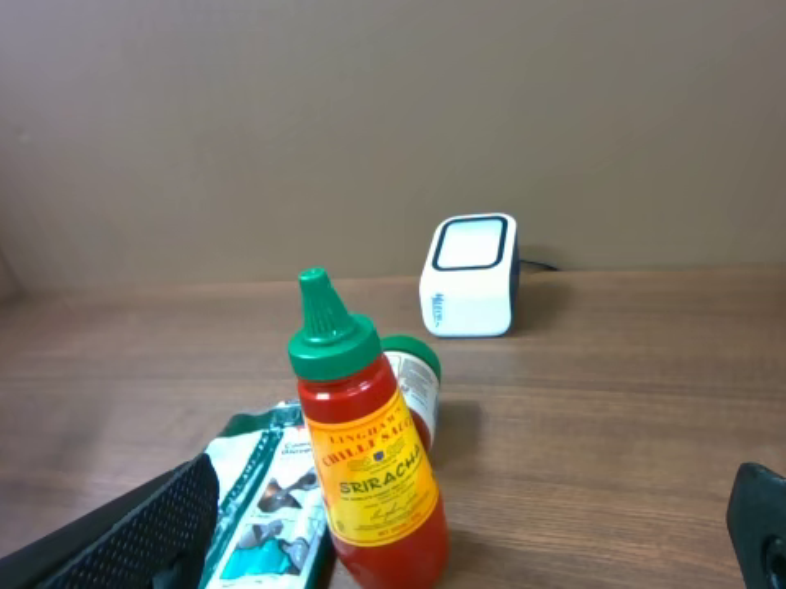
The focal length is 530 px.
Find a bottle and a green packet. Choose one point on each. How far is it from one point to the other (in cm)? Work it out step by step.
Bottle: at (385, 509), depth ≈ 24.0 cm
Green packet: at (272, 542), depth ≈ 30.6 cm
Offset across the image ≈ 9.0 cm
Depth offset = 30.6 − 24.0 = 6.6 cm
Total distance = √(offset across the image² + depth offset²) = √(9.0² + 6.6²) = 11.2 cm
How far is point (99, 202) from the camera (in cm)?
77.1
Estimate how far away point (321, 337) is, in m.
0.218
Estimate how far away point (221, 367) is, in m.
0.546
